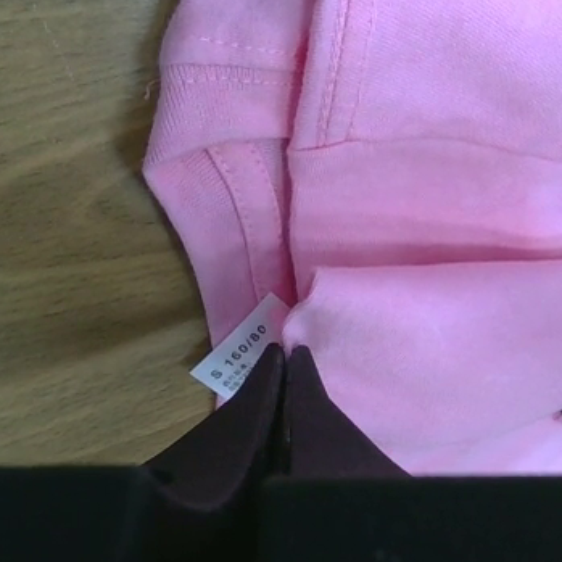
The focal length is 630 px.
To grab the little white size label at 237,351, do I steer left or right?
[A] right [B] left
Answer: B
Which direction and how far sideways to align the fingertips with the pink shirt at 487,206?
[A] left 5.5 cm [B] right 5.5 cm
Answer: B
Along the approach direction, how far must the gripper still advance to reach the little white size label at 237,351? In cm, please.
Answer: 1.0 cm
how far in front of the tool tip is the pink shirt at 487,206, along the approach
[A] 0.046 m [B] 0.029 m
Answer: A
